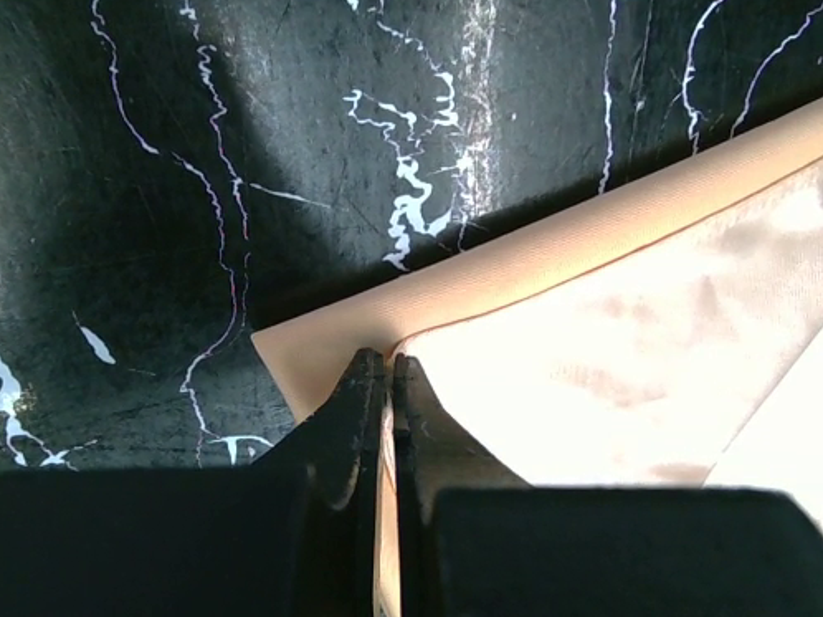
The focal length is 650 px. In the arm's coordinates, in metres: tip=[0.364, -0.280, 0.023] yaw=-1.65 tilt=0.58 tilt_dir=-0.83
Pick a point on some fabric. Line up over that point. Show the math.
Fabric: at (709, 325)
Spot straight below the gripper: (378, 349)
Error right in the picture ≈ 0.107 m
Error up in the picture ≈ -0.013 m, after correcting for the viewing angle (in raw pixels, the point is above the landing spot)
Picture right, in the arm's axes = (cos(yaw), sin(yaw)) = (cos(-1.65), sin(-1.65)) = (-0.079, -0.997)
Picture up, in the arm's axes = (-sin(yaw), cos(yaw)) = (0.997, -0.079)
Move = error right × picture right + error up × picture up = 0.107 × (-0.079, -0.997) + (-0.013) × (0.997, -0.079) = (-0.021, -0.106) m
Target = tip + move = (0.364, -0.280) + (-0.021, -0.106) = (0.343, -0.386) m
Length of the move = √((-0.021)² + (-0.106)²) = 0.108 m
Already lined up (within 0.02 m)? 0.108 ≥ 0.02, so no
